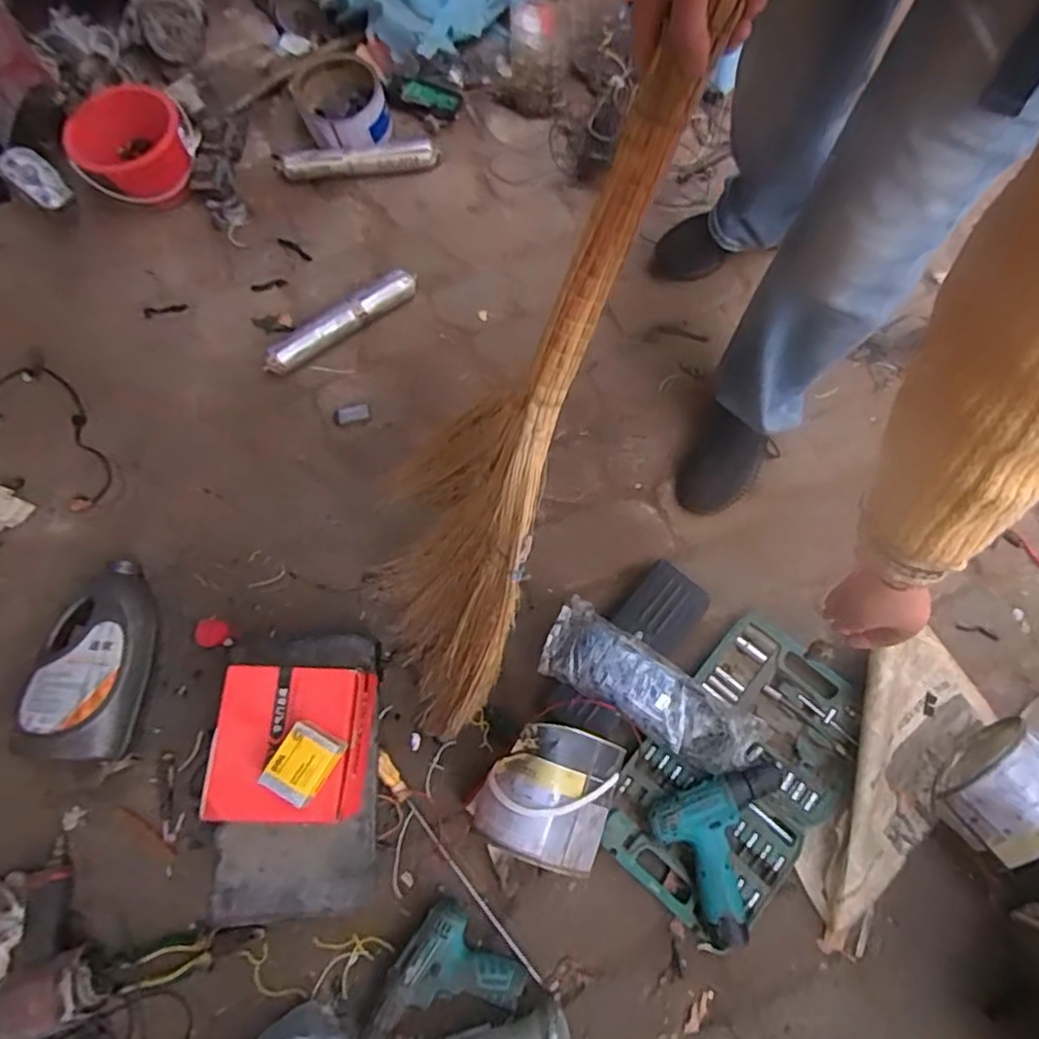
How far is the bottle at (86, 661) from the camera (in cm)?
94.2
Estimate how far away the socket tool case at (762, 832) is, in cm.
90.6
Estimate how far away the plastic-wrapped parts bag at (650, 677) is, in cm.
91.1
